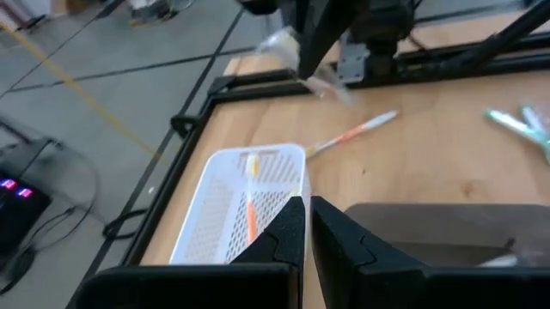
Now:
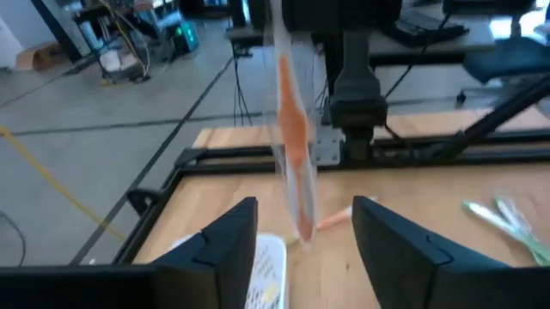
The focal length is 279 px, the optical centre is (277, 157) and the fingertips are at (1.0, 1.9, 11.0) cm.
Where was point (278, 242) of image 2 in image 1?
[299, 151]
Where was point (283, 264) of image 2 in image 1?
[302, 168]
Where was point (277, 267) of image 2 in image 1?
[299, 172]
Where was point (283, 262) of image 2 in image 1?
[302, 166]
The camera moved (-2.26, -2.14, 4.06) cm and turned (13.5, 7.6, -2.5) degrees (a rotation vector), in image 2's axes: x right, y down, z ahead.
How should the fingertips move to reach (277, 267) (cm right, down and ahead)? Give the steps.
Same point in image 1: (299, 172)
Lens distortion: small
With the camera's turn undone = (299, 172) rotated by (-13.5, -7.6, 2.5) degrees = (260, 240)
Parallax in y = 240 - 267 = -27 px
Pixels from centre = 240 - 157 = 83 px
Depth = (focal length · move down - pixels from centre · move ahead) / parallax = (279 · (-2.14) - 83 · 4.06) / (-27) = (-597.06 - 336.98) / (-27) = -934.04 / (-27) = 34.6 cm
Right of the camera = (x - centre x) · depth / focal length = (277 - 277) · 34.6 / 279 = 0.0 cm
Down from the camera = (y - centre y) · depth / focal length = (267 - 157) · 34.6 / 279 = 13.6 cm
Offset = (right, down, depth) - fingertips = (0.0, 13.6, 34.6) - (1.0, 1.9, 11.0) = (-1.0, 11.7, 23.6) cm
Is that point where the fingertips would close? no
